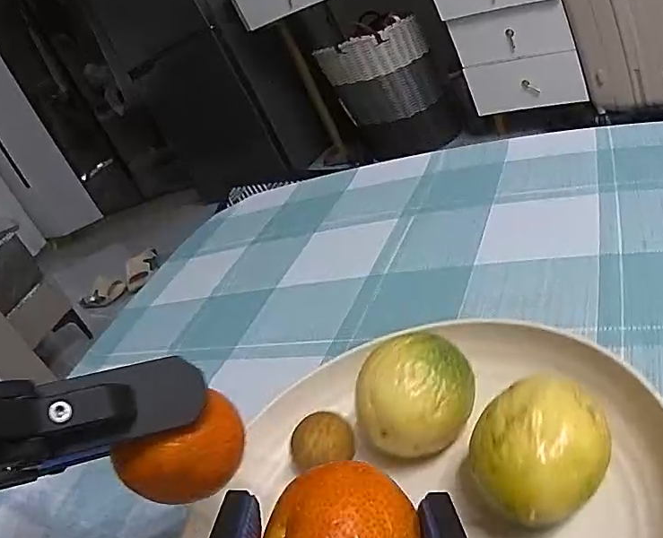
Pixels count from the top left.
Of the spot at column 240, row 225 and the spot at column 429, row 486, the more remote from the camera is the spot at column 240, row 225.
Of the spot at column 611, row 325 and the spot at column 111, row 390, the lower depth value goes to the spot at column 111, row 390.
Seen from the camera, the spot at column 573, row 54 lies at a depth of 1363 mm.
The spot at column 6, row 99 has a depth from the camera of 2533 mm.
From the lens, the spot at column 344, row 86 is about 1734 mm away.
